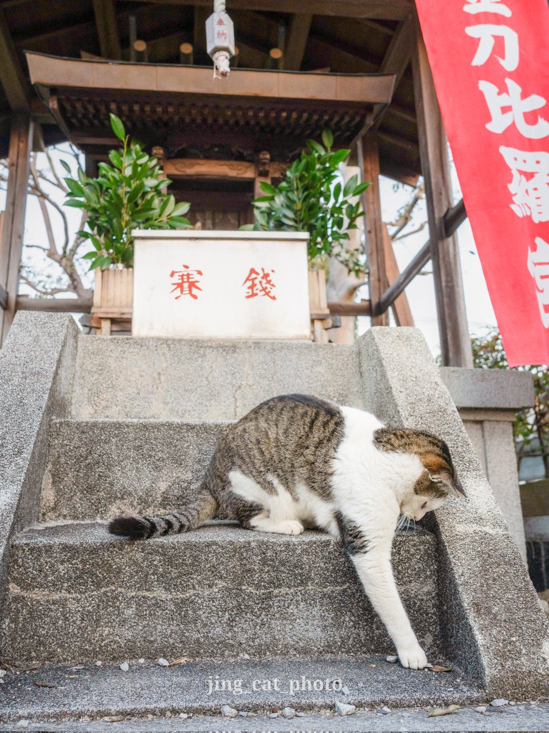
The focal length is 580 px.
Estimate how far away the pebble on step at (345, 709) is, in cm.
155.4
